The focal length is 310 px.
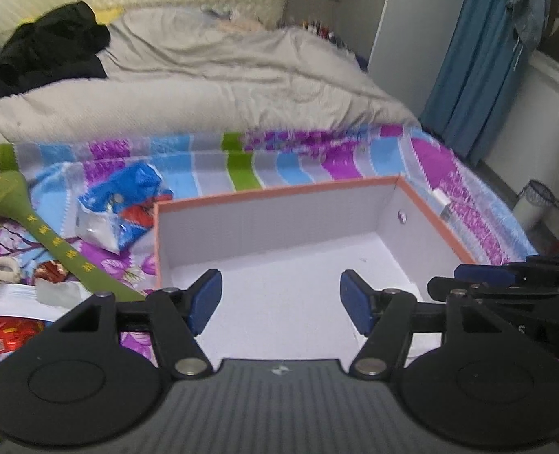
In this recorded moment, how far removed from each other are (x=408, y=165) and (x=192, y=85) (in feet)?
1.68

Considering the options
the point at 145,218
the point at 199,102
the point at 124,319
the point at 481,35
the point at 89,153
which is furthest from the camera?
the point at 481,35

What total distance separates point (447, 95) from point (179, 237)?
94.16 inches

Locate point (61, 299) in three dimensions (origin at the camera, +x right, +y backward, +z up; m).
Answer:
(-0.283, -0.316, -0.100)

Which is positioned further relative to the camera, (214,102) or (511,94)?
(511,94)

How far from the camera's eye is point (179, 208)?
0.34 meters

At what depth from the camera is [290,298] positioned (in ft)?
1.32

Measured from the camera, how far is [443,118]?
6.843 feet

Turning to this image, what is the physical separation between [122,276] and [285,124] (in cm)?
44.9

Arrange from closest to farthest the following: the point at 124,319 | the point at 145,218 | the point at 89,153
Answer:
1. the point at 124,319
2. the point at 145,218
3. the point at 89,153

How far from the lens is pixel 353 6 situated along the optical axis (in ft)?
5.24

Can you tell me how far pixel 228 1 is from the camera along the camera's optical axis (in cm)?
143.8

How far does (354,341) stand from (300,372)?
331 millimetres

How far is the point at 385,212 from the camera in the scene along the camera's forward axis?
0.47 metres

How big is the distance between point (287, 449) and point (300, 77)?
85.8cm

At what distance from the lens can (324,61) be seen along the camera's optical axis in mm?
928

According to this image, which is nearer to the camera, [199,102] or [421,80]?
[199,102]

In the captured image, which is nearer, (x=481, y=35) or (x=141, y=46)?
(x=141, y=46)

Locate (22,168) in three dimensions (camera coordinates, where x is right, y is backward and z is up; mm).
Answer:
(-519, -442, 106)

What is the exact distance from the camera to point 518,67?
4.369ft

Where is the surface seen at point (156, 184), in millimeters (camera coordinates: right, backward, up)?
(-195, -453, 65)

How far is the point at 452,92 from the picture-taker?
6.315 ft

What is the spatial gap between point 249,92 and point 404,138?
0.38 metres
